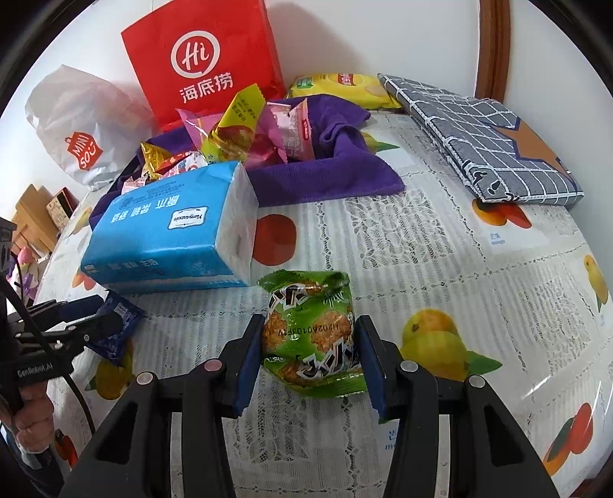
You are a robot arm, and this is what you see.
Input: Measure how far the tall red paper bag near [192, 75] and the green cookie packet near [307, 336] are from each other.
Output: 39.5 centimeters
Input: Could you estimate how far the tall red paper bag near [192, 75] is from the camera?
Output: 24.4 centimeters
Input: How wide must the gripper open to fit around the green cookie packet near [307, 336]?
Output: 4.2 centimeters
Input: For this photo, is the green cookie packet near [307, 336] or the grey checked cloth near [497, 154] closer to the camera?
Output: The green cookie packet
